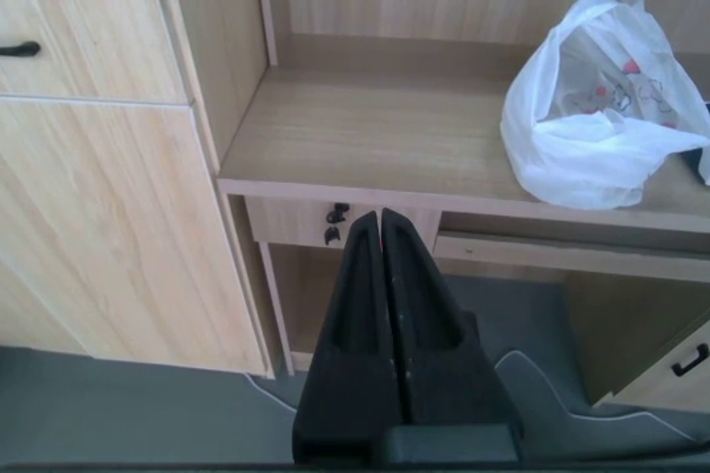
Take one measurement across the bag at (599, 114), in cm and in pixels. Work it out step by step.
Physical size ~ 22.2 cm
Edges: (541, 44), (649, 175)
Size in pixels = sqrt((649 - 541)**2 + (175 - 44)**2) = 170 px
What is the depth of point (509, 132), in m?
0.574
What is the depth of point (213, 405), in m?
1.093
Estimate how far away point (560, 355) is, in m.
1.154
